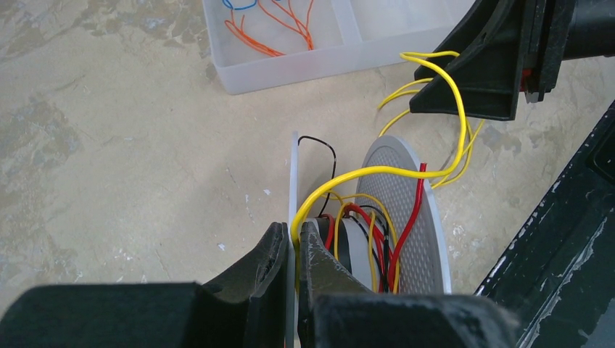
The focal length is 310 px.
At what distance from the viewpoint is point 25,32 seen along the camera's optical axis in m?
0.338

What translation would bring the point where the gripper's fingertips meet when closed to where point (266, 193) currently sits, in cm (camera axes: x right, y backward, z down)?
(-4.0, -17.7, -0.7)

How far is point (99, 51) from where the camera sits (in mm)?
340

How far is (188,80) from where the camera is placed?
341mm

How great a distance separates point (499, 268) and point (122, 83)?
450 millimetres

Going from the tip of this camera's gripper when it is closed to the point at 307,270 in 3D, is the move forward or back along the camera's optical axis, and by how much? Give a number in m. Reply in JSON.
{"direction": "back", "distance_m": 0.061}

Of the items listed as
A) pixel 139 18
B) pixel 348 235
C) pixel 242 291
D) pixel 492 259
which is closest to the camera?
pixel 242 291

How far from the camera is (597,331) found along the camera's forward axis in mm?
315

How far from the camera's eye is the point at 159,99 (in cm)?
33.5

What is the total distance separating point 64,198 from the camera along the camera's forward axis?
30.9 cm

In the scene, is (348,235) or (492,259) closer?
(348,235)

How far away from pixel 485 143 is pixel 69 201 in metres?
0.448

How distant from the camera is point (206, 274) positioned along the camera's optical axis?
0.306 metres

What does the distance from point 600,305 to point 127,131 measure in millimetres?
525

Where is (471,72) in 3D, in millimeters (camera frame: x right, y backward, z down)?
(117, -228, -77)

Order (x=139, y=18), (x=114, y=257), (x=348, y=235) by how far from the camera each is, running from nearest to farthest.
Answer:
(x=348, y=235), (x=114, y=257), (x=139, y=18)

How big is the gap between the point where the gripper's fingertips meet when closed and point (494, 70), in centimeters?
18.6

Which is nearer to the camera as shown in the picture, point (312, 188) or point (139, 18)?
point (312, 188)

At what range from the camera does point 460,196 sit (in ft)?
1.115

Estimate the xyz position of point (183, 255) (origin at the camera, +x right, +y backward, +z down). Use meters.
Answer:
(-0.128, -0.307, 0.078)

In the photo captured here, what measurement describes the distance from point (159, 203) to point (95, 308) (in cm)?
31.3

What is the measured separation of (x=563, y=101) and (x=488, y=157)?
0.413ft

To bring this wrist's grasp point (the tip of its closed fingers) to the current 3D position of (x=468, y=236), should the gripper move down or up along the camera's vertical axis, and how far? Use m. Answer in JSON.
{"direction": "down", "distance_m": 0.039}

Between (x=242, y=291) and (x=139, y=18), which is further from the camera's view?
(x=139, y=18)

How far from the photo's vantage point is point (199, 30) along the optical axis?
35.4 cm

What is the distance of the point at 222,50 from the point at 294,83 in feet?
0.291

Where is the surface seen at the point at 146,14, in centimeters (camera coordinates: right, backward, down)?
(-19.0, -35.3, -18.6)
